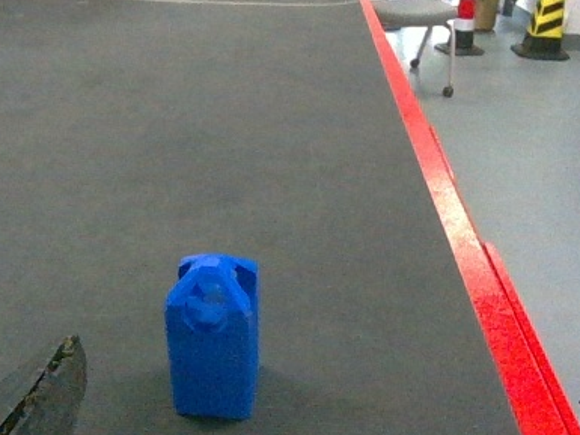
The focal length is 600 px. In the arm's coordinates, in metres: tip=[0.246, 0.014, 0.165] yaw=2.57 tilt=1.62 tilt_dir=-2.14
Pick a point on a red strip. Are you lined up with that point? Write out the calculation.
Red strip: at (490, 328)
Spot straight below the gripper: below the picture
Gap right in the picture ≈ 0.144 m
Gap up in the picture ≈ 0.268 m
Picture right, in the arm's axes = (cos(yaw), sin(yaw)) = (cos(2.57), sin(2.57)) = (-0.841, 0.541)
Picture up, in the arm's axes = (-sin(yaw), cos(yaw)) = (-0.541, -0.841)
Move = gap right × picture right + gap up × picture up = 0.144 × (-0.841, 0.541) + 0.268 × (-0.541, -0.841) = (-0.266, -0.147) m
Target = tip + move = (0.246, 0.014) + (-0.266, -0.147) = (-0.020, -0.133) m
Length of the move = √((-0.266)² + (-0.147)²) = 0.304 m
Lined up (within 0.02 m)? 0.304 ≥ 0.02, so no
